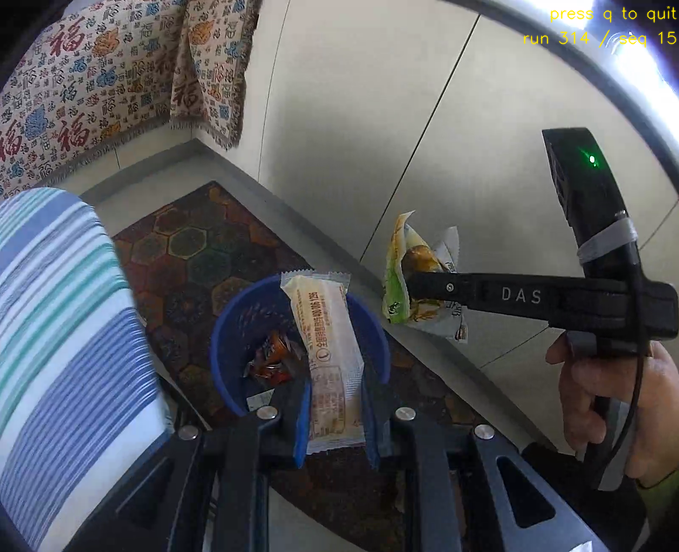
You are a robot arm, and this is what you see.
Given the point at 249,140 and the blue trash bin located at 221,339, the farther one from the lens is the point at 249,140.
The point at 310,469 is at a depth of 441 mm.
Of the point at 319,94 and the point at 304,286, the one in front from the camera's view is the point at 304,286.
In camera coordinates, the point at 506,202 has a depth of 331 mm.
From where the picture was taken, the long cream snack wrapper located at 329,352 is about 116 mm away.
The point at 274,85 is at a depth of 460 mm.
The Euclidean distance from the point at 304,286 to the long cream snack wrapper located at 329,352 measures 37 mm.
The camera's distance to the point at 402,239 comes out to 167 mm.
